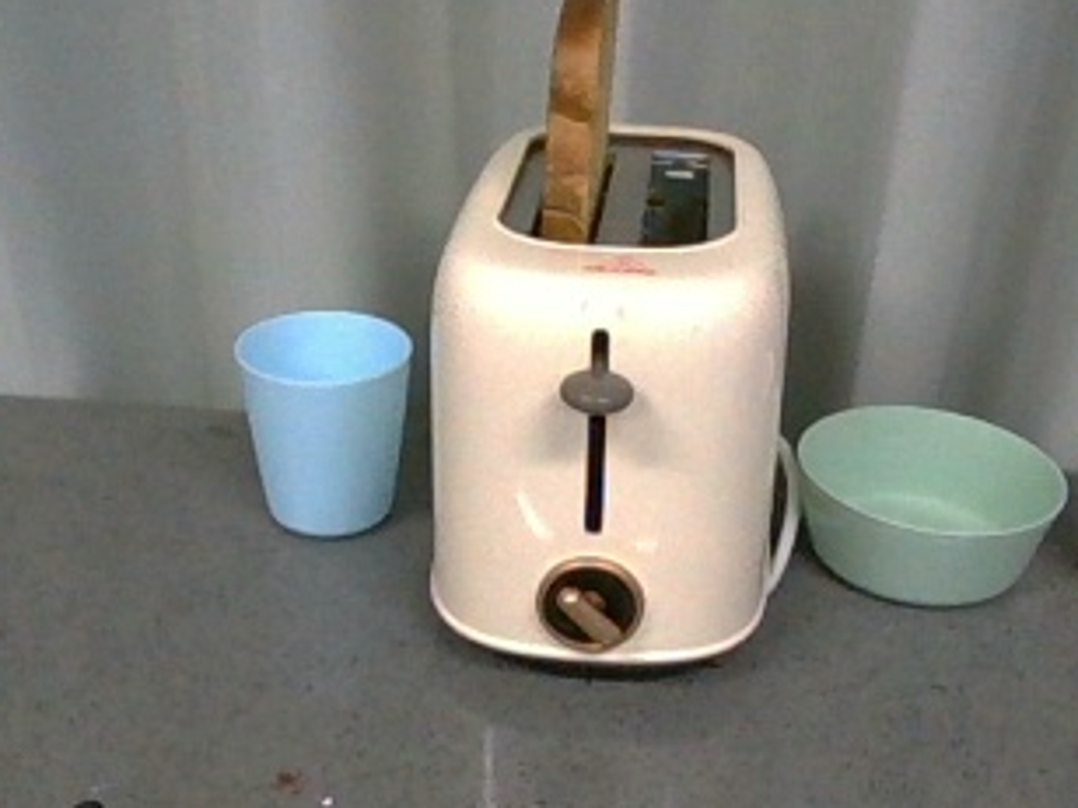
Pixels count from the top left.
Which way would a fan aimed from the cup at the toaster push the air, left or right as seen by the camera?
right

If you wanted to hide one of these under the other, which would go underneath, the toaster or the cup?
the cup

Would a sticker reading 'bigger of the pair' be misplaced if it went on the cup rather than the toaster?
yes

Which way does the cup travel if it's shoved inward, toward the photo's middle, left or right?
right

